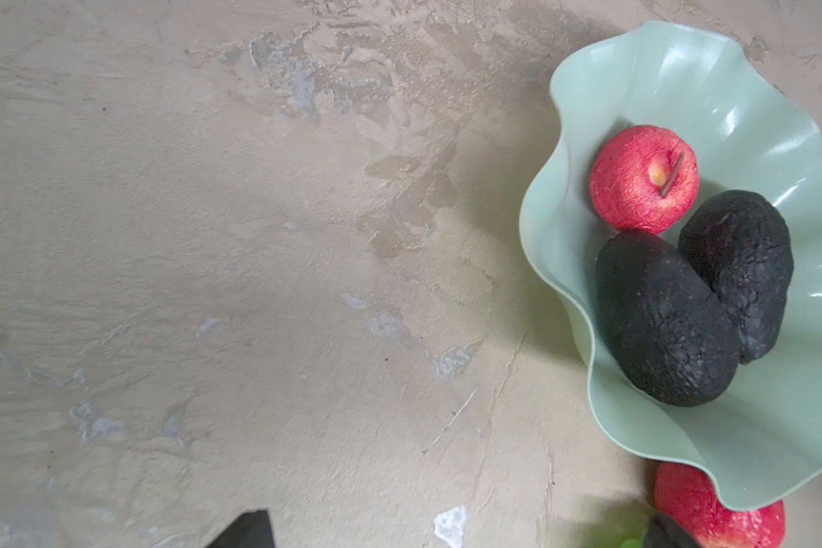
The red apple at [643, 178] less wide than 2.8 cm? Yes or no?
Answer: No
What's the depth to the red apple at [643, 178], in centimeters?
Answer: 22.4 cm
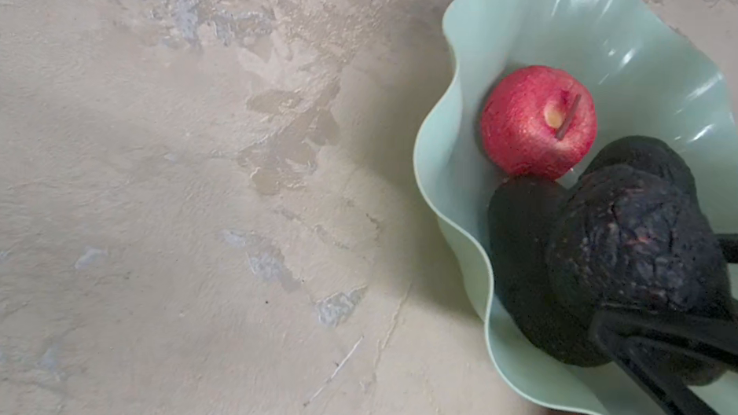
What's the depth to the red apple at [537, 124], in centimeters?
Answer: 25.8 cm
